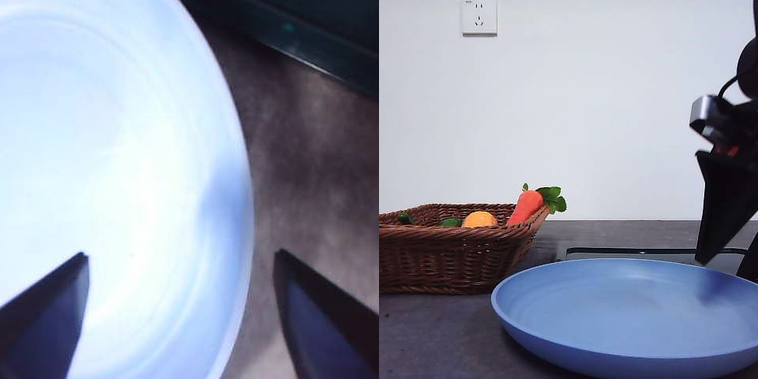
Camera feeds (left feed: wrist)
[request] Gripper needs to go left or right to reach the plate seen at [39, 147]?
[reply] left
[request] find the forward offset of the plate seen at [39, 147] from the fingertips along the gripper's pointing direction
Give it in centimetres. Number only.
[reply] 6.5
